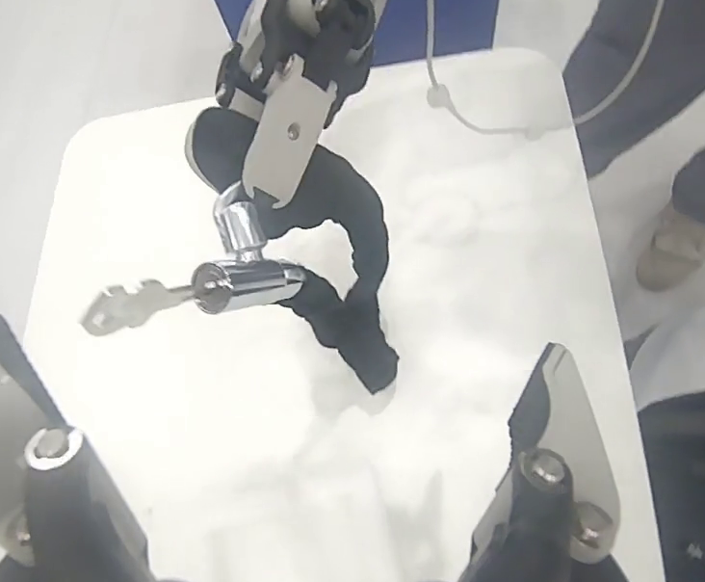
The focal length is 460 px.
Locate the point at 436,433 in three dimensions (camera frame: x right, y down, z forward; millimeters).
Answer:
(71, 119, 387)

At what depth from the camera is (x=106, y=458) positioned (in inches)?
16.39

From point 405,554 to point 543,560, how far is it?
1.100 feet

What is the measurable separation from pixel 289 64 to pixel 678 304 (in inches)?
45.22

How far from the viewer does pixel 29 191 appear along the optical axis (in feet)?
4.757

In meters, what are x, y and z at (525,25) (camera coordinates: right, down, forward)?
(0.495, -0.761, 1.399)

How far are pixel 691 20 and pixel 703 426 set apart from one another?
0.583 metres

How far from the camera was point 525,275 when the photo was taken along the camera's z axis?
1.406ft

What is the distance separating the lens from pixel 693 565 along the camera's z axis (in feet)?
2.164

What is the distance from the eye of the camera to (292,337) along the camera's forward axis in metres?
0.436

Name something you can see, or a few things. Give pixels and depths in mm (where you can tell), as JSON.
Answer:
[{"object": "loose white wire", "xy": [439, 95]}, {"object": "silver key", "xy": [122, 301]}, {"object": "chrome cylinder", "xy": [245, 280], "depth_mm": 167}]

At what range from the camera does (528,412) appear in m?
0.108

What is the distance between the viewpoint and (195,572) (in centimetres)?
36.9

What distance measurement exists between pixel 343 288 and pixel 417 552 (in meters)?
0.237

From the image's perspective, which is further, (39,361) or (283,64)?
(39,361)

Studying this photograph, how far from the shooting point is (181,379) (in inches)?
17.19

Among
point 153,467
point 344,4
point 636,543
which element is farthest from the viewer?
point 153,467

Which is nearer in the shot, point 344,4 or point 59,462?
point 59,462
